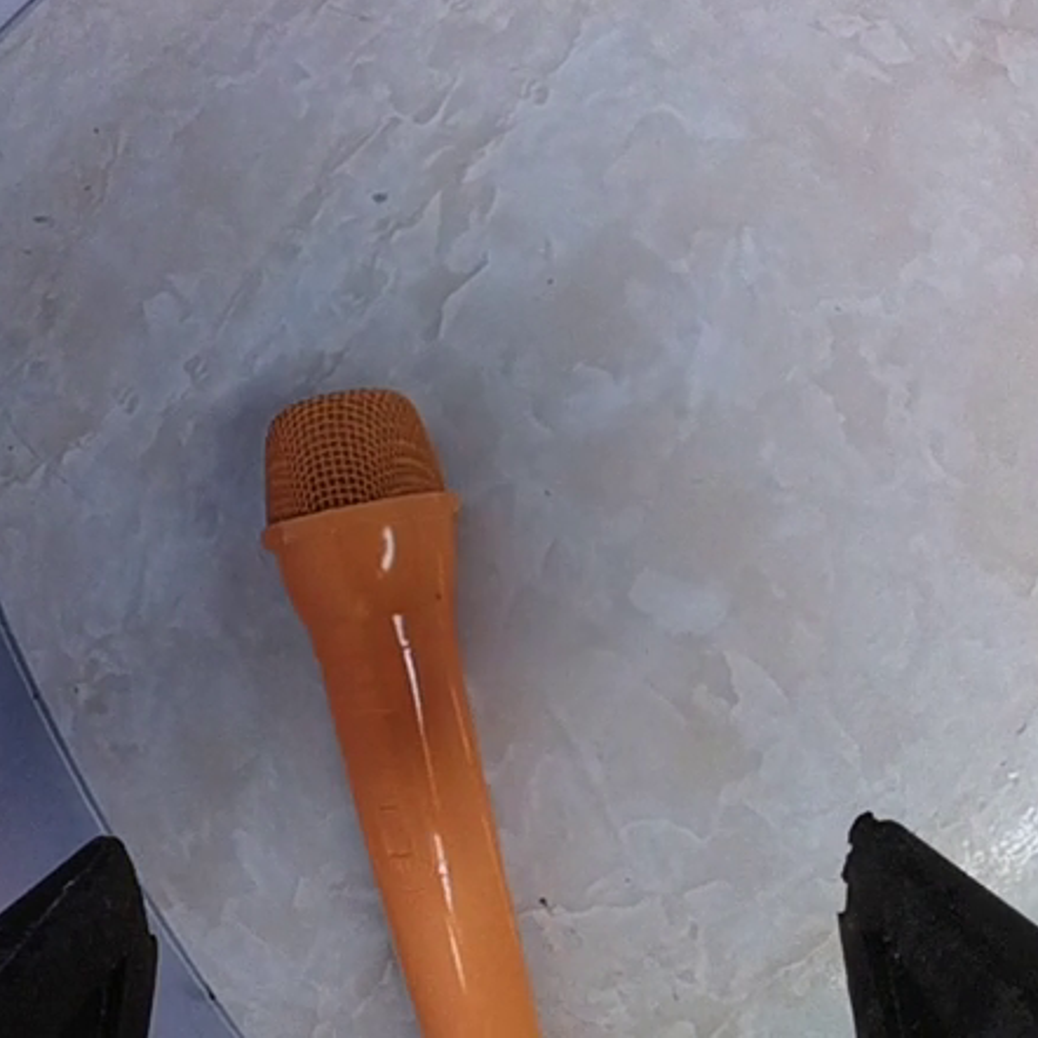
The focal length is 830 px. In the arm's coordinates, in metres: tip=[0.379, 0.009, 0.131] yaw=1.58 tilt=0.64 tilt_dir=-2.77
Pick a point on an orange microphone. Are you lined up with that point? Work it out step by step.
Orange microphone: pixel (358, 534)
Where the gripper would land if it went straight down: (609, 725)
Gap right in the image ≈ -0.050 m
Gap up in the image ≈ 0.049 m
Image right, in the arm's axes = (cos(yaw), sin(yaw)) = (cos(1.58), sin(1.58)) = (-0.009, 1.000)
Image up, in the arm's axes = (-sin(yaw), cos(yaw)) = (-1.000, -0.009)
Move = gap right × image right + gap up × image up = -0.050 × (-0.009, 1.000) + 0.049 × (-1.000, -0.009) = (-0.049, -0.050) m
Target = tip + move = (0.379, 0.009) + (-0.049, -0.050) = (0.330, -0.041) m
Length of the move = √((-0.049)² + (-0.050)²) = 0.070 m
Lined up (within 0.02 m)? 0.070 ≥ 0.02, so no
